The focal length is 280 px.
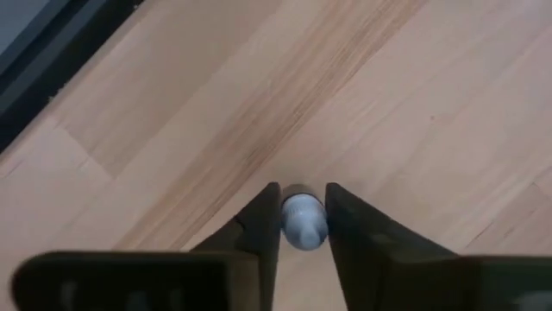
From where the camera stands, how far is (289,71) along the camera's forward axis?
0.125m

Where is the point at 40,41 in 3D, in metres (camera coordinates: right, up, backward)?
(-0.105, 0.051, -0.125)

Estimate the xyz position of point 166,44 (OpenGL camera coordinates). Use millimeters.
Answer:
(-49, 50, -127)

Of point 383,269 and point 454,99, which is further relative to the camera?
point 454,99

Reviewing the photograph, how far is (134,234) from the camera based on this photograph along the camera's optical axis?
0.129 meters

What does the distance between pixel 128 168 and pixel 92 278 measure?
0.103m

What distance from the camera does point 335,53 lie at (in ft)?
0.408

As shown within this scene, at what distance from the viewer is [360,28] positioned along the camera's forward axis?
124 millimetres

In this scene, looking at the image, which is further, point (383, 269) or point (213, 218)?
point (213, 218)

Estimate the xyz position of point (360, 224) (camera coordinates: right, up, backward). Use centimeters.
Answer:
(2.3, -1.8, -7.4)

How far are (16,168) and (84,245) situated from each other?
48 mm

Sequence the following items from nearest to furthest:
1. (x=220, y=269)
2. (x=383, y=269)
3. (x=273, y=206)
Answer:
(x=220, y=269), (x=383, y=269), (x=273, y=206)

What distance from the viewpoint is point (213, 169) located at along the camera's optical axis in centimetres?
12.7

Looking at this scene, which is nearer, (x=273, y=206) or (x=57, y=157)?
(x=273, y=206)

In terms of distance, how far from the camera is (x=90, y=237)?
0.130m

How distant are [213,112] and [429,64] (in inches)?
3.87

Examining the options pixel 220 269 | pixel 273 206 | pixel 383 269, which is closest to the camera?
pixel 220 269

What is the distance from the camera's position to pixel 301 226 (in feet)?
0.283

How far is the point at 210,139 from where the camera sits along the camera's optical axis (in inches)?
5.01

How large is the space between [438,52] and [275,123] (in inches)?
3.10

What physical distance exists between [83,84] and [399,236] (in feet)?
0.471

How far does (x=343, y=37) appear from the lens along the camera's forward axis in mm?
124

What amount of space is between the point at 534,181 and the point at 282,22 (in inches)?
5.20
